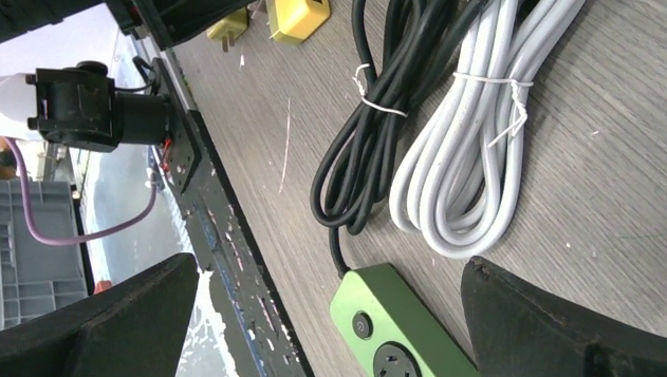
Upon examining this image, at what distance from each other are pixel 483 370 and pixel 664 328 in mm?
104

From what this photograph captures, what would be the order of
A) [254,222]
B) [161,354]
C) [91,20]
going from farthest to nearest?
[91,20] > [254,222] > [161,354]

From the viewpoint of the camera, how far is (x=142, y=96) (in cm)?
55.6

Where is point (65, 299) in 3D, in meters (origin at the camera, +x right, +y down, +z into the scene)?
(-0.631, 0.261, 1.056)

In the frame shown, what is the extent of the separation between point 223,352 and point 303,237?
0.649ft

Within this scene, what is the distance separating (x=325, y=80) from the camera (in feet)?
1.138

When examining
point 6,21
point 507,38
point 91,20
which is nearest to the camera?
point 507,38

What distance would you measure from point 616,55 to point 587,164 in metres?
0.046

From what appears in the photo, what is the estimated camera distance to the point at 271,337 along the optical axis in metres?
0.409

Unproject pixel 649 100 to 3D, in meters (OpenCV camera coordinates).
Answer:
(0.126, -0.035, 0.183)

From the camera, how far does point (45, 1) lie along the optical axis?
0.930 ft

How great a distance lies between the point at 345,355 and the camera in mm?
329

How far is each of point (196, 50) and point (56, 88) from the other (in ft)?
0.503

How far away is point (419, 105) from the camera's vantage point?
0.277m

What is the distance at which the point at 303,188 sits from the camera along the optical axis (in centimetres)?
36.9

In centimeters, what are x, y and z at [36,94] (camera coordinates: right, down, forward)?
(-30.6, -9.7, 47.2)

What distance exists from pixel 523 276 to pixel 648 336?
0.486 feet

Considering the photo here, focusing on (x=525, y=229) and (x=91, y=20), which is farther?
(x=91, y=20)

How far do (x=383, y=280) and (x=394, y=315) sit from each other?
26 millimetres

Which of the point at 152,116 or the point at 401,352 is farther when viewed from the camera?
the point at 152,116

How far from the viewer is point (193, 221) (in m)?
0.538

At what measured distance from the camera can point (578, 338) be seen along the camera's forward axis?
0.256 feet

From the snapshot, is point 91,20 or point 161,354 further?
point 91,20
